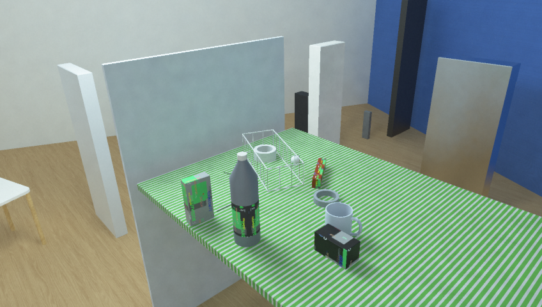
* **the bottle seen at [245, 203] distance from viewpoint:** 1.2 m.
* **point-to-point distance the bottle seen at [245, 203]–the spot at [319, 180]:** 0.5 m.
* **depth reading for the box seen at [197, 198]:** 1.3 m.
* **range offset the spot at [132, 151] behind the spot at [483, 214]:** 0.3 m.
